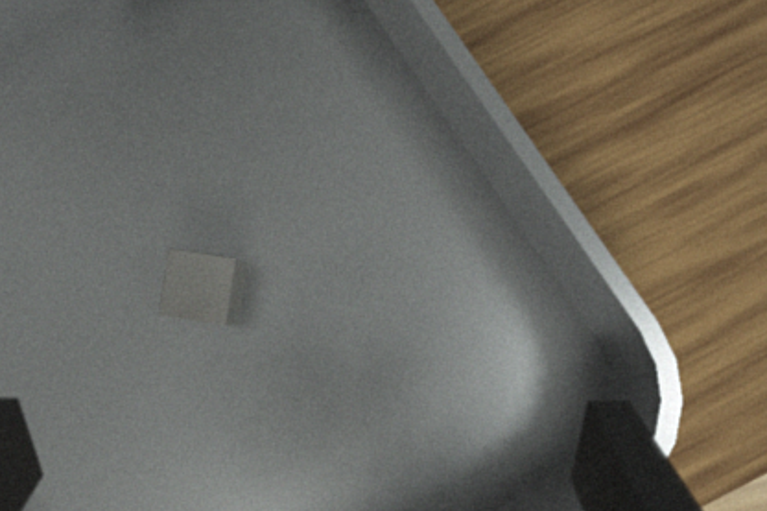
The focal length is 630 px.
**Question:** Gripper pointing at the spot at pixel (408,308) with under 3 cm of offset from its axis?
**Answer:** no

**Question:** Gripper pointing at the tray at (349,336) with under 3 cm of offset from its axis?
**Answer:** no

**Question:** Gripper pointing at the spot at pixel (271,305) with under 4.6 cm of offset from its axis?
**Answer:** no

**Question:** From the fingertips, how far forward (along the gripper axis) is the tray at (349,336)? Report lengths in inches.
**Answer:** 5

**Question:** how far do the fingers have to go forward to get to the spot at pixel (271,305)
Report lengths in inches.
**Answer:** 5

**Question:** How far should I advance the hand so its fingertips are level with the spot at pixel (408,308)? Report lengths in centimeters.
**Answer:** 13

